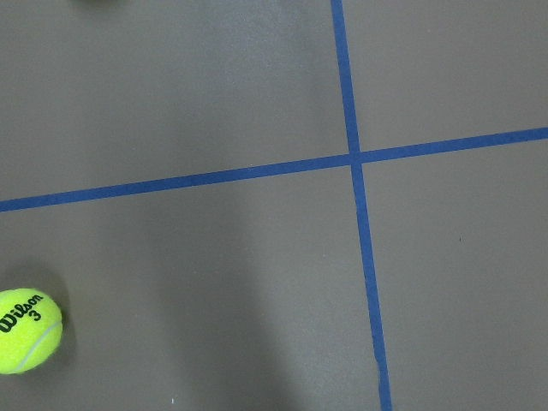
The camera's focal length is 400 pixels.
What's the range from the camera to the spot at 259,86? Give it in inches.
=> 14.0 in.
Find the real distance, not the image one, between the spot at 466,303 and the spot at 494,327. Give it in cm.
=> 3.4 cm.
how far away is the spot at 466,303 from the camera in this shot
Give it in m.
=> 0.355 m.
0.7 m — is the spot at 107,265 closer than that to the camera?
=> Yes.
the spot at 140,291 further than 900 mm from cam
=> No.
